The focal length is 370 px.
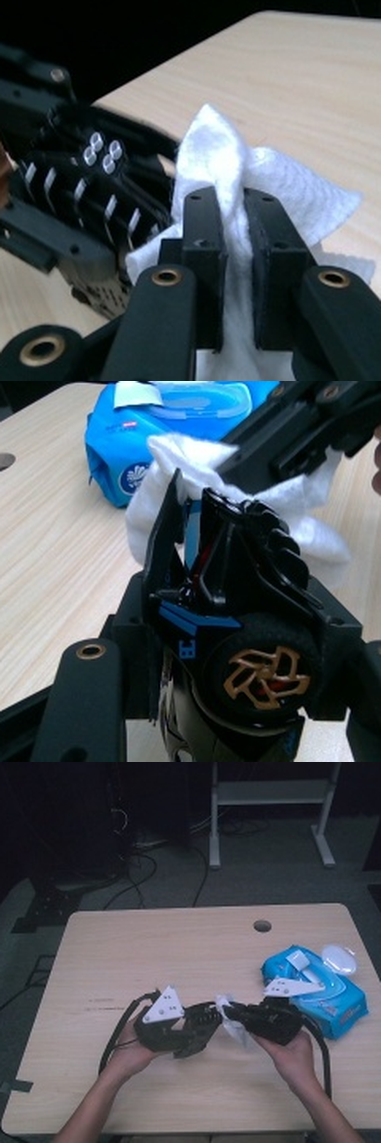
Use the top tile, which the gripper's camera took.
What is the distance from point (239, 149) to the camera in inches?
4.39

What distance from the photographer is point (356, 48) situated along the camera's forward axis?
0.424m

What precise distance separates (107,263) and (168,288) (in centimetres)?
5.8

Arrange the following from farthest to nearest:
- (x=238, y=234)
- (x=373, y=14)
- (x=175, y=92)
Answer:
(x=373, y=14) → (x=175, y=92) → (x=238, y=234)

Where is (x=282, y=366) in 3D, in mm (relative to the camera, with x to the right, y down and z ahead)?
(21, 40, 83)

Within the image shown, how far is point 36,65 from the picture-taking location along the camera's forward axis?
0.156m

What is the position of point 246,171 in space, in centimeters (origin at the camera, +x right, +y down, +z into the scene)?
(1.7, -0.5, 10.9)

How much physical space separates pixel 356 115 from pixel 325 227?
25.8 cm

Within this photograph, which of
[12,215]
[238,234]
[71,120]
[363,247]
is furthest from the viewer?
[363,247]

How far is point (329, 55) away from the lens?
1.409ft

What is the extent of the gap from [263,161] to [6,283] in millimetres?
256

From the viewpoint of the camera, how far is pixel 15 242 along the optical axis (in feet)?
0.398

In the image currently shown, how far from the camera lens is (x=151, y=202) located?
121 mm

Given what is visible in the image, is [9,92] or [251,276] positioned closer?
[251,276]

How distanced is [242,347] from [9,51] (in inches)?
5.83

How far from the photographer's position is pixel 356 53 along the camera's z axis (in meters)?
0.415

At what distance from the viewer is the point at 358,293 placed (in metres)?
0.062

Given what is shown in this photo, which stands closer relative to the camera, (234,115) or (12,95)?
(12,95)

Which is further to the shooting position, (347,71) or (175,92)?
(175,92)

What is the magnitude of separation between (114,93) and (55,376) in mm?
496

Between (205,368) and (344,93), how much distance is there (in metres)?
0.340

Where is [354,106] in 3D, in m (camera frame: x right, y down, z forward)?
(0.152, -0.078, 0.340)

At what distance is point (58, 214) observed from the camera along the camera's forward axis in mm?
124
